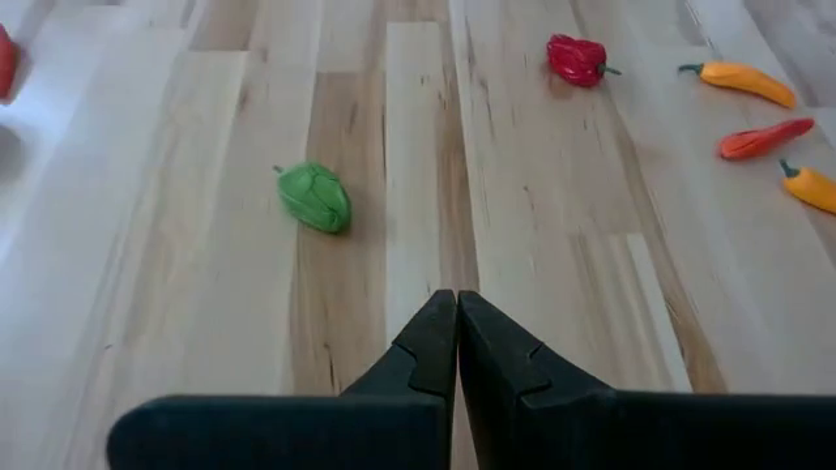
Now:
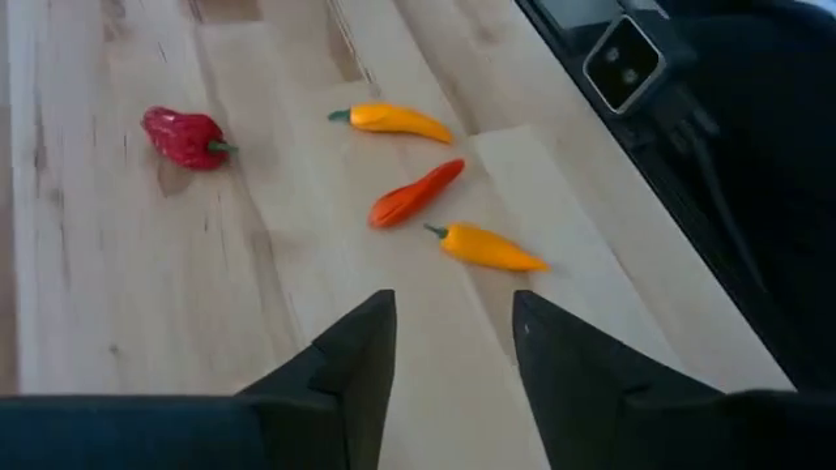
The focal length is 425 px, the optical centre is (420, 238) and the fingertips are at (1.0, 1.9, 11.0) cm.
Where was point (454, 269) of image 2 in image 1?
[794, 207]
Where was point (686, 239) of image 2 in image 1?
out of view
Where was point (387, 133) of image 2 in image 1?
[729, 90]
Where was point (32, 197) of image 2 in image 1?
[468, 81]
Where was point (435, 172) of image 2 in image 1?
[785, 125]
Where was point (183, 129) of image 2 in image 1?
[583, 51]
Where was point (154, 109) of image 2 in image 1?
[559, 34]
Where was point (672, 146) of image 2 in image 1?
out of view
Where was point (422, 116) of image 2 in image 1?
[770, 79]
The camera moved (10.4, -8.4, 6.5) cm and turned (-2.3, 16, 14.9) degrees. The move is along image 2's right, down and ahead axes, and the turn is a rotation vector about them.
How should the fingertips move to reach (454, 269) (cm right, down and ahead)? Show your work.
Same point in image 1: (794, 207)
Lens distortion: small
Corrected for the turn = (794, 207) rotated by (2.3, -16, -14.9) degrees = (606, 130)
Disparity in x = 606 - 454 = 152 px
Pixels from centre = 606 - 420 = 186 px
Depth = (focal length * move right - pixels from centre * move ahead) / disparity = (425 * 10.4 - 186 * 6.5) / 152 = (4420 - 1209) / 152 = 3211 / 152 = 21.1 cm
Right of the camera = (x - centre x) * depth / focal length = (454 - 420) * 21.1 / 425 = 1.7 cm
Down from the camera = (y - centre y) * depth / focal length = (269 - 238) * 21.1 / 425 = 1.5 cm
From the fingertips = (right, down, depth) - fingertips = (1.7, 1.5, 21.1) - (1.0, 1.9, 11.0) = (0.7, -0.4, 10.1) cm
Is that point where the fingertips would close? no
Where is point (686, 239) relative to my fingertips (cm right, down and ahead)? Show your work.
Same point in image 1: out of view, so can't triangulate
Depth by eye ≈ 23.8 cm
Right of the camera = (x - centre x) * depth / focal length = (686 - 420) * 23.8 / 425 = 14.9 cm
Down from the camera = (y - centre y) * depth / focal length = (239 - 238) * 23.8 / 425 = 0.1 cm
From the fingertips = (right, down, depth) - fingertips = (14.9, 0.1, 23.8) - (1.0, 1.9, 11.0) = (13.9, -1.8, 12.8) cm
Is that point where the fingertips would close? no
